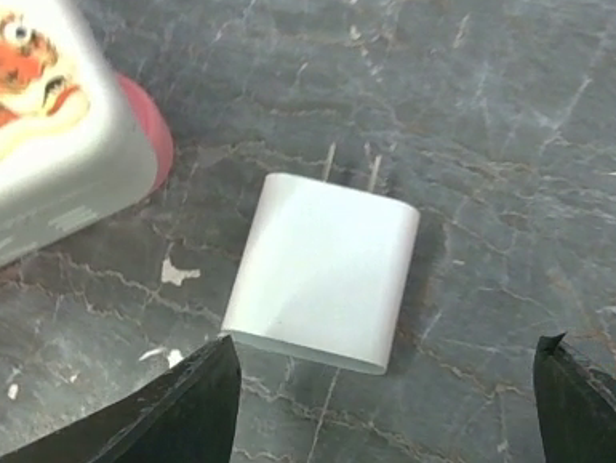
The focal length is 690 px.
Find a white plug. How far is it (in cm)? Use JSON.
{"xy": [319, 289], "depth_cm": 16.9}
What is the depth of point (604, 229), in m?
0.207
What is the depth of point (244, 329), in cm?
16.6
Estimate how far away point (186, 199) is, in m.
0.198
